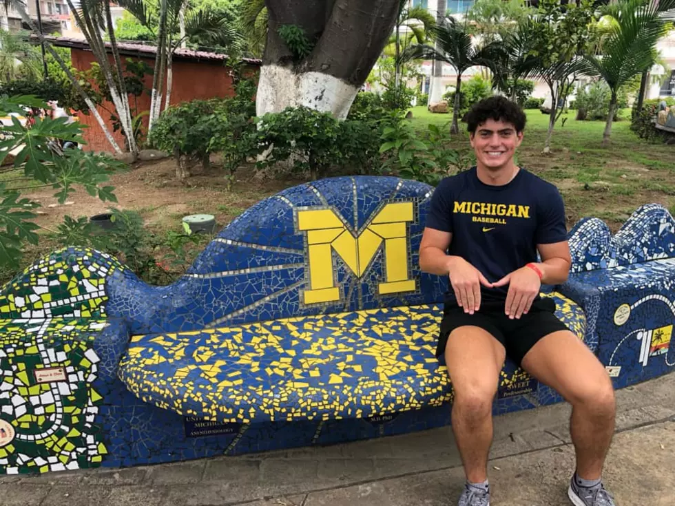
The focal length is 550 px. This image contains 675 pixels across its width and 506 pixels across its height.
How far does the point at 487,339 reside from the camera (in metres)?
2.05

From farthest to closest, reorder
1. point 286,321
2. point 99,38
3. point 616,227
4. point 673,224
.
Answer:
1. point 99,38
2. point 616,227
3. point 673,224
4. point 286,321

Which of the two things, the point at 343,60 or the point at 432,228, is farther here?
the point at 343,60

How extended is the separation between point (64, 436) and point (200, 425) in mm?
523

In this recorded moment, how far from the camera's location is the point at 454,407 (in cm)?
190

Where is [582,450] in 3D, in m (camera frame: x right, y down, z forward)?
(0.87, 0.70, 1.94)

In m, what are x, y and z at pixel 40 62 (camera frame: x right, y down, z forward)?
(-11.14, -7.12, 20.50)

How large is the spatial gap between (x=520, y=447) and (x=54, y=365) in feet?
6.41

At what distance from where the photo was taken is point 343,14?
4898mm

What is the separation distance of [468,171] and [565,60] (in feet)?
25.8

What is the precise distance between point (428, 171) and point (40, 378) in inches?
97.7

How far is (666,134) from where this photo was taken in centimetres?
1223

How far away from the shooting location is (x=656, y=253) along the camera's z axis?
2924mm

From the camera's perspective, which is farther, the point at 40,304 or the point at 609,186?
the point at 609,186

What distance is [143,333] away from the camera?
7.38ft

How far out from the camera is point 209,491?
212cm

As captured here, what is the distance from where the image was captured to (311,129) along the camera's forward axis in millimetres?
5023

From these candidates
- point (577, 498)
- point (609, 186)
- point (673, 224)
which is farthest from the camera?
point (609, 186)

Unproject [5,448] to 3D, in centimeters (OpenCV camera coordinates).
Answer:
(-130, 76, 214)

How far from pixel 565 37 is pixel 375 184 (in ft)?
24.8

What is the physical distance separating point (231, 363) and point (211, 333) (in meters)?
0.26

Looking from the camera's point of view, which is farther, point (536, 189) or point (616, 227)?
point (616, 227)

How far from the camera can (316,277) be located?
96.4 inches
